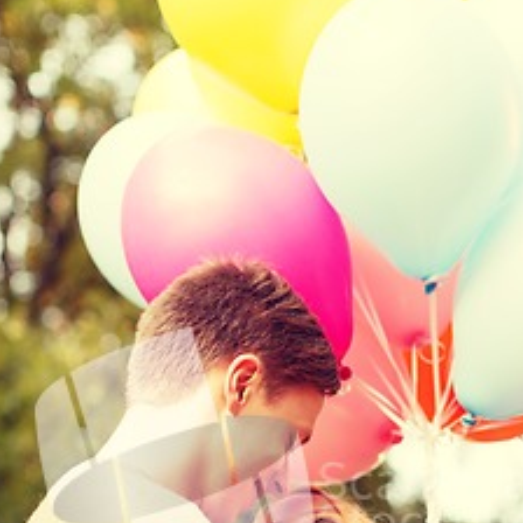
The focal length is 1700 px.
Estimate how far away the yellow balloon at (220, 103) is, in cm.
281.6
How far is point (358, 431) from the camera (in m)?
3.004
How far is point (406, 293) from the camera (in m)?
2.729
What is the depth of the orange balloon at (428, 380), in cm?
283.6
